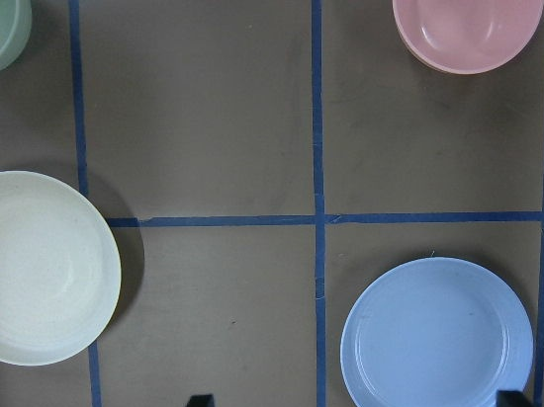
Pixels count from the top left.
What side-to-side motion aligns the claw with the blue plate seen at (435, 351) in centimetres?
Right 11.1 centimeters.
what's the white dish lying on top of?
It's on the grey-brown surface, over one of the blue tape lines.
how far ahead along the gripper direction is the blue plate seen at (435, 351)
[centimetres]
32.7 centimeters.
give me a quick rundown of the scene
Looking down at a grey-brown surface divided into a grid by blue tape lines. Four round dishes sit around the edges of the view: pale green top left, pink top right, white on the left and light blue bottom right. Small dark tips, probably the gripper's, show at the bottom edge.
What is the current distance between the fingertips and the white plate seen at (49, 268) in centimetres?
42.9 centimeters.
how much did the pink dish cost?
can't tell from a photo
